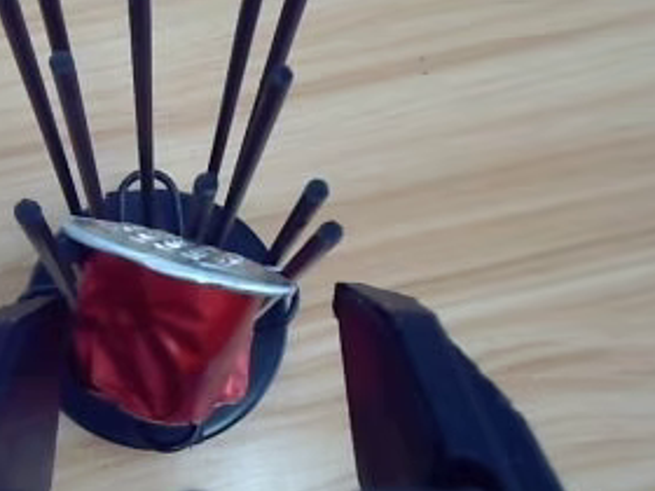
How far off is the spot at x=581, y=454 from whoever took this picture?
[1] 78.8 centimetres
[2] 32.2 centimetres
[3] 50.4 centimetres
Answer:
2
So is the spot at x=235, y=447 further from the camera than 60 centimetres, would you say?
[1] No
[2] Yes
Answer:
1
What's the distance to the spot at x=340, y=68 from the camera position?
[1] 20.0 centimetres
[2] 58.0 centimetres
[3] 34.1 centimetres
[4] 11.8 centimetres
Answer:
3
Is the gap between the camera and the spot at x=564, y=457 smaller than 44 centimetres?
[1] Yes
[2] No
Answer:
1
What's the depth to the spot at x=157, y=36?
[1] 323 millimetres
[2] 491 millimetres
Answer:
1
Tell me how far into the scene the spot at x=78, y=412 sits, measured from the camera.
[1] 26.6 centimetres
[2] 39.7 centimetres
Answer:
1
